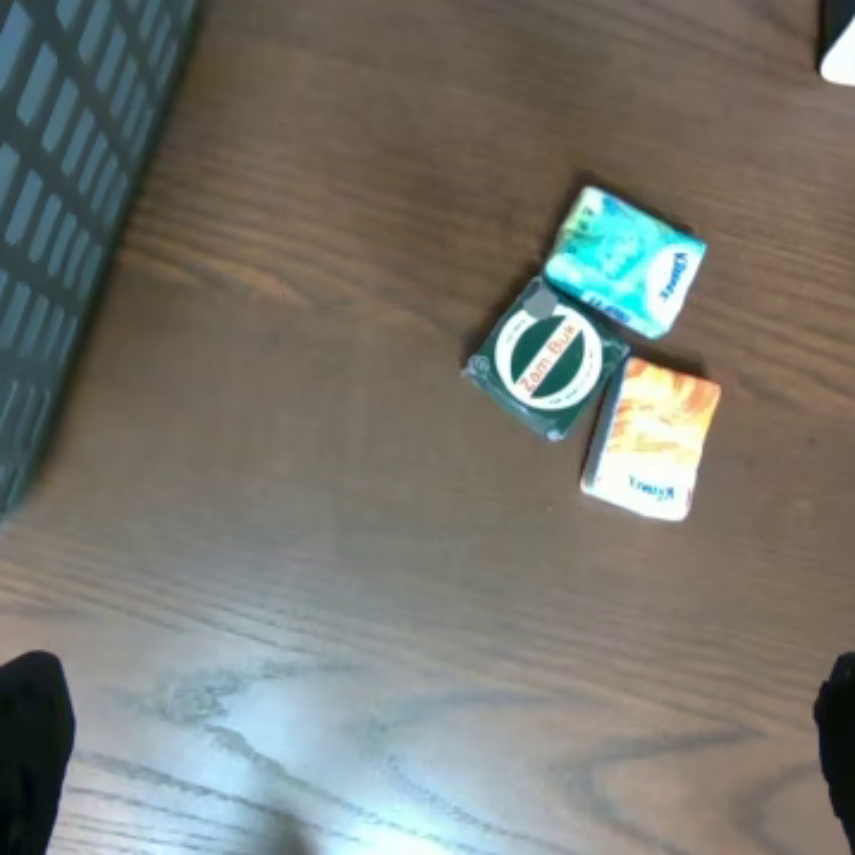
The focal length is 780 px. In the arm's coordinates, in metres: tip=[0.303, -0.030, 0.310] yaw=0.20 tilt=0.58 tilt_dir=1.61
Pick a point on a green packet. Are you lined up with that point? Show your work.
Green packet: at (545, 361)
Where the gripper would land: (373, 556)
Gap right in the picture ≈ 0.086 m
Gap up in the picture ≈ 0.101 m
Picture right, in the arm's axes = (cos(yaw), sin(yaw)) = (cos(0.20), sin(0.20)) = (0.980, 0.199)
Picture up, in the arm's axes = (-sin(yaw), cos(yaw)) = (-0.199, 0.980)
Move = gap right · picture right + gap up · picture up = 0.086 · (0.980, 0.199) + 0.101 · (-0.199, 0.980) = (0.064, 0.116) m
Target = tip + move = (0.303, -0.030) + (0.064, 0.116) = (0.367, 0.086) m
Length of the move = √(0.064² + 0.116²) = 0.132 m
Lined up (within 0.02 m)? 0.132 ≥ 0.02, so no
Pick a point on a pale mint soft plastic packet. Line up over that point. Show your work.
Pale mint soft plastic packet: at (626, 261)
Where the gripper would land: (373, 556)
Gap right in the picture ≈ 0.127 m
Gap up in the picture ≈ 0.153 m
Picture right, in the arm's axes = (cos(yaw), sin(yaw)) = (cos(0.20), sin(0.20)) = (0.980, 0.199)
Picture up, in the arm's axes = (-sin(yaw), cos(yaw)) = (-0.199, 0.980)
Move = gap right · picture right + gap up · picture up = 0.127 · (0.980, 0.199) + 0.153 · (-0.199, 0.980) = (0.094, 0.175) m
Target = tip + move = (0.303, -0.030) + (0.094, 0.175) = (0.397, 0.145) m
Length of the move = √(0.094² + 0.175²) = 0.199 m
Lined up to begin with (within 0.02 m)? 0.199 ≥ 0.02, so no
